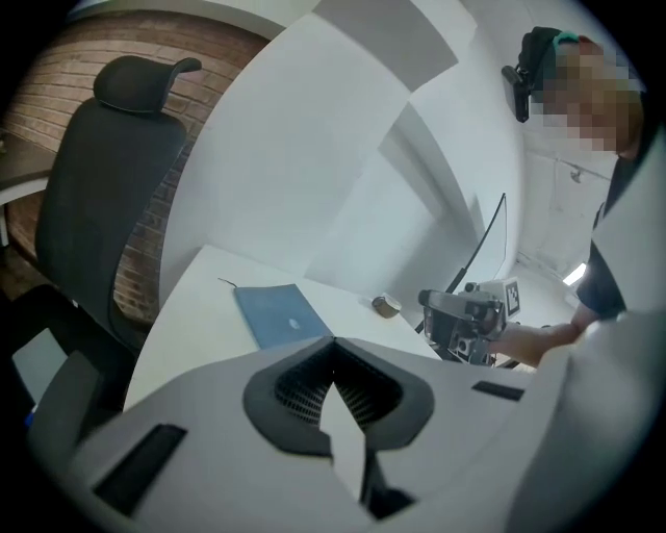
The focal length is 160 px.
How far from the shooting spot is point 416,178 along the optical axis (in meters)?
0.686

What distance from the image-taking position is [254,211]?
0.350m

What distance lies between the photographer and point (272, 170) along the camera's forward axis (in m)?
0.322

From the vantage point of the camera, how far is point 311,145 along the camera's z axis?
1.069 ft

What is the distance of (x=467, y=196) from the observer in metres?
0.678

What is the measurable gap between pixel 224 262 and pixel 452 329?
47.3cm

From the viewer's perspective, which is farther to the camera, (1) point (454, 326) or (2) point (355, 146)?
(2) point (355, 146)

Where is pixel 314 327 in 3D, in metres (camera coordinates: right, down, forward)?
(-0.037, 0.133, 0.308)

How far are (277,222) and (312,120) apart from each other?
269 mm

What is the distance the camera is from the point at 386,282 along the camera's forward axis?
3.154 feet

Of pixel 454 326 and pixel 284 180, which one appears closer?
pixel 454 326

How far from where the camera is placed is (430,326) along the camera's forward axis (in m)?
0.227

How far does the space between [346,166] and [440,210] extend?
0.812m

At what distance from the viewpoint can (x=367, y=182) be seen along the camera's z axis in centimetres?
60.9

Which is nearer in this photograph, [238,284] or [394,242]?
[238,284]

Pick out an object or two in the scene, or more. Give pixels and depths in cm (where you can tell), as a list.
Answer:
- notebook [282, 315]: 28.6 cm
- tape [385, 304]: 54.7 cm
- black office chair [104, 177]

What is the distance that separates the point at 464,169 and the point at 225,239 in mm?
1050

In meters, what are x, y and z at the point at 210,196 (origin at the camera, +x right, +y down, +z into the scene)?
(-0.281, -0.153, 0.293)
